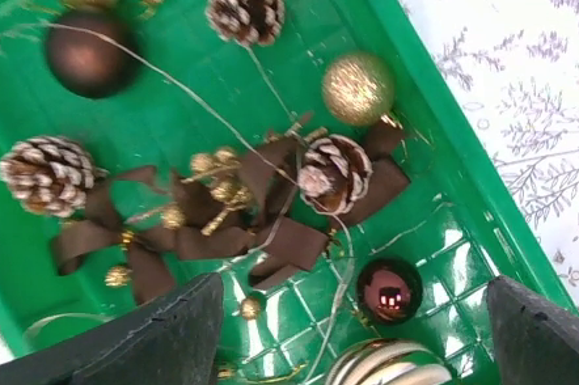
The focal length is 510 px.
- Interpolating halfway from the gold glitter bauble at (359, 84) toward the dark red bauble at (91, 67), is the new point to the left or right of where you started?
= left
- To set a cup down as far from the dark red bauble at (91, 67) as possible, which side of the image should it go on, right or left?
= right
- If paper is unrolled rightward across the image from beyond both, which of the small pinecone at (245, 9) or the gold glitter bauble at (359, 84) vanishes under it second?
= the gold glitter bauble
